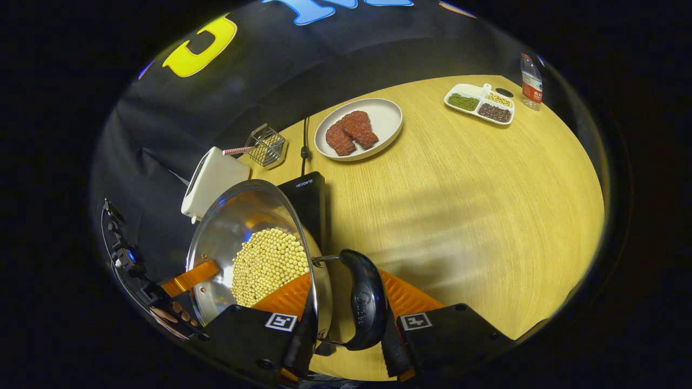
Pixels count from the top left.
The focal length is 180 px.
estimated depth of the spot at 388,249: 22.6 centimeters
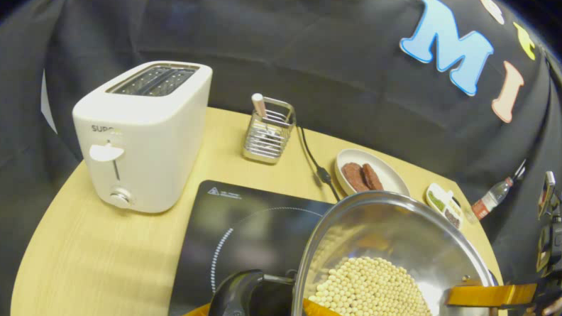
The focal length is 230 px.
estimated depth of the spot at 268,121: 39.5 centimeters
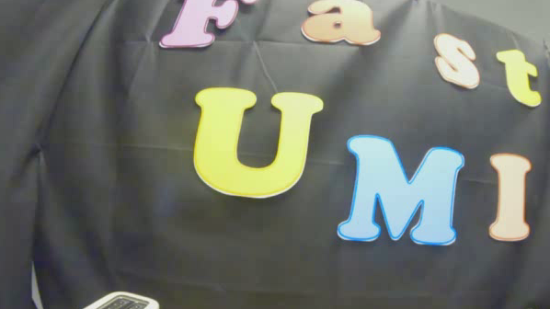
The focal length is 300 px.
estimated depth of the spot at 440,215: 74.6 centimeters
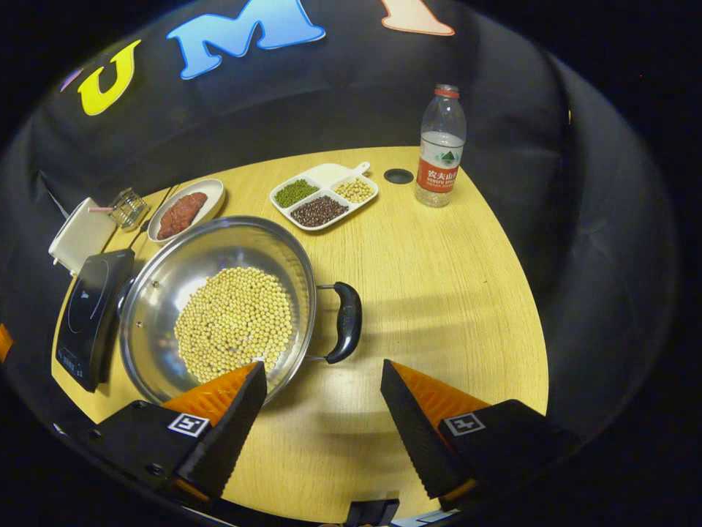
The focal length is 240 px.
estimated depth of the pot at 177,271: 27.6 centimeters
